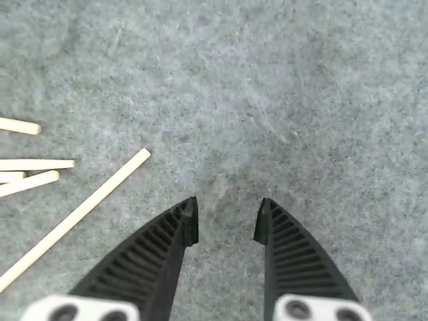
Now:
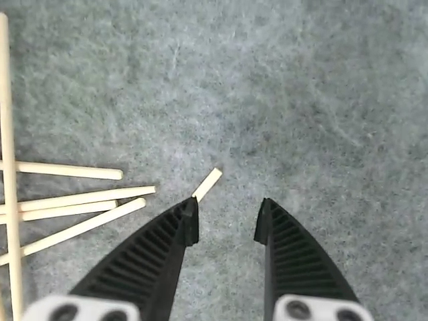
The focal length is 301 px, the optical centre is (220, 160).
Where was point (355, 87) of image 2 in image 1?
[283, 90]
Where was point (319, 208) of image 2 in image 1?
[247, 200]
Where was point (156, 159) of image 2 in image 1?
[81, 134]
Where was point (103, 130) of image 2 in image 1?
[26, 95]
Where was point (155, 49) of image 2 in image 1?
[98, 27]
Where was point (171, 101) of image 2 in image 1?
[107, 78]
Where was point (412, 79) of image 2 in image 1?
[331, 90]
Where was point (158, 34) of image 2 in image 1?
[104, 14]
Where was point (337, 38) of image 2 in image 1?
[269, 47]
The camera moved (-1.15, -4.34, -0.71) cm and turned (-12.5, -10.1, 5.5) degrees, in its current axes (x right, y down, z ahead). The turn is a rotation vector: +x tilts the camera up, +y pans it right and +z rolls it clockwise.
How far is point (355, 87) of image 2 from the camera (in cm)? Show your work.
Same point in image 1: (283, 90)
Lens distortion: small
With the camera's turn undone = (283, 90) rotated by (12.5, 10.1, -5.5) degrees = (338, 0)
Shift in y = 0 - 87 = -87 px
Pixels from centre = 0 - 160 = -160 px
Depth = (focal length × move down - pixels from centre × move ahead) / shift = (301 × (-4.34) - (-160) × (-0.71)) / (-87) = (-1306.34 - 113.6) / (-87) = -1419.94 / (-87) = 16.3 cm
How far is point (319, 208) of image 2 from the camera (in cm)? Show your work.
Same point in image 1: (247, 200)
Lens distortion: small
With the camera's turn undone = (247, 200) rotated by (12.5, 10.1, -5.5) degrees = (302, 129)
Shift in y = 129 - 208 = -79 px
Pixels from centre = 129 - 160 = -31 px
Depth = (focal length × move down - pixels from centre × move ahead) / shift = (301 × (-4.34) - (-31) × (-0.71)) / (-79) = (-1306.34 - 22.01) / (-79) = -1328.35 / (-79) = 16.8 cm
